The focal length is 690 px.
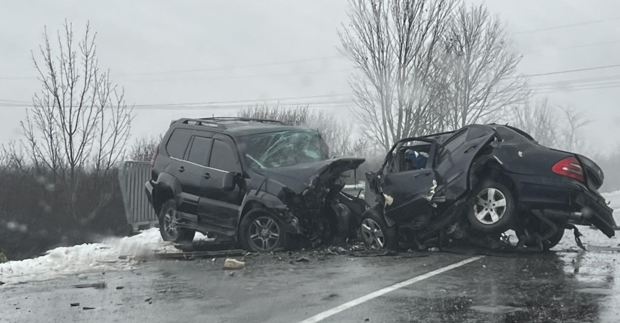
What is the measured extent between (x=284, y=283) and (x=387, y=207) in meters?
2.85

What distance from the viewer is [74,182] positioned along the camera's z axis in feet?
54.2

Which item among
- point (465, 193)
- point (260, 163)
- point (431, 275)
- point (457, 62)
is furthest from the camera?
point (457, 62)

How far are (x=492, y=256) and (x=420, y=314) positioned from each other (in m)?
4.05

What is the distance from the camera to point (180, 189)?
11820 mm

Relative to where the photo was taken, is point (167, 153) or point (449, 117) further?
point (449, 117)

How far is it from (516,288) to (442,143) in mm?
3703

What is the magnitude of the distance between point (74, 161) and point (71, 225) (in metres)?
2.16

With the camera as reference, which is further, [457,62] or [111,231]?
[457,62]

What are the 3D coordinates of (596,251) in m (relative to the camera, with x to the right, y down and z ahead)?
(4.15, 1.30, 10.00)

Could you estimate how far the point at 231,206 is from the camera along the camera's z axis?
10.9 meters

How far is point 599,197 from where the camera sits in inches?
354

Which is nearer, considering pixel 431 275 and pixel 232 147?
pixel 431 275

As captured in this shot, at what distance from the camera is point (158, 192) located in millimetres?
12305

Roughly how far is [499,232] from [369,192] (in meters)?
10.1

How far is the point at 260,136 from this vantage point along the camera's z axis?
1148 centimetres

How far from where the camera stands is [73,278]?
895 cm

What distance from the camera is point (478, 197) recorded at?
946 cm

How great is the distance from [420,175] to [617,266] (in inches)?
112

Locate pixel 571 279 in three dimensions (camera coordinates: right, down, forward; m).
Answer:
(2.79, 1.25, 7.38)

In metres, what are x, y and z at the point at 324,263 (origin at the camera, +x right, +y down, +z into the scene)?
(0.19, 1.38, 9.32)

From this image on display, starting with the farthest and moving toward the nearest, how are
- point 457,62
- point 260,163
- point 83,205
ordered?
point 457,62 > point 83,205 > point 260,163

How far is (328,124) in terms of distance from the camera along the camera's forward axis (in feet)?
180
